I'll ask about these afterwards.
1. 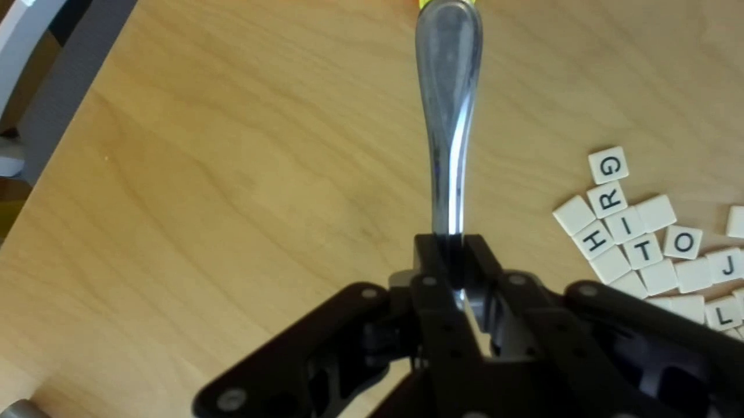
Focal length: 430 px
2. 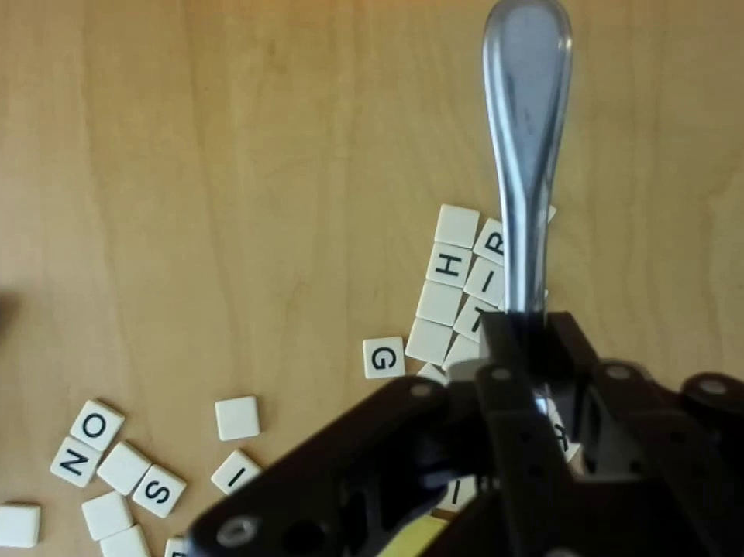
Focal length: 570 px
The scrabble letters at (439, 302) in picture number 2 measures 2cm across.
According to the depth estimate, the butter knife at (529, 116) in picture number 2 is 15cm from the camera.
